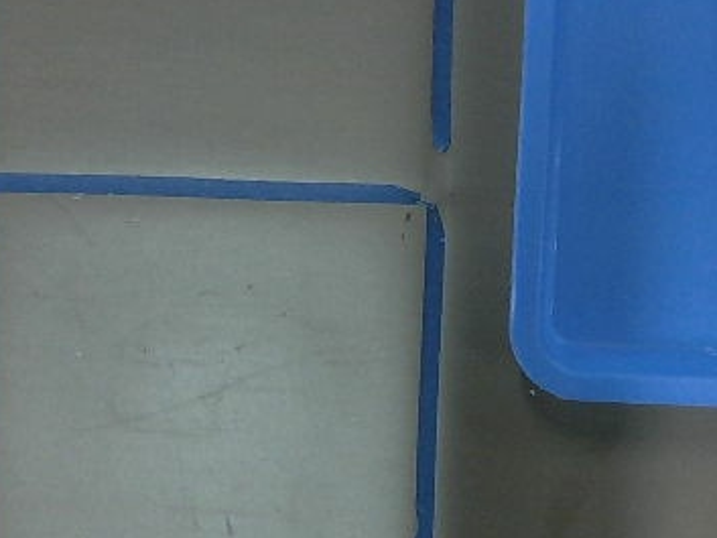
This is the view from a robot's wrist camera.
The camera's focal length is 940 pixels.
Q: What's the depth to the tray (cm)? If it isn't there, say 'unknown'.
A: 46.1
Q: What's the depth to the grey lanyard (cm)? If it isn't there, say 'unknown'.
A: unknown
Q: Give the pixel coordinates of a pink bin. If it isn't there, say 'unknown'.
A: unknown
Q: distance from camera to point (303, 37) (cm)?
A: 48.3
Q: What's the range from the camera to point (395, 252) (cm)?
A: 49.0
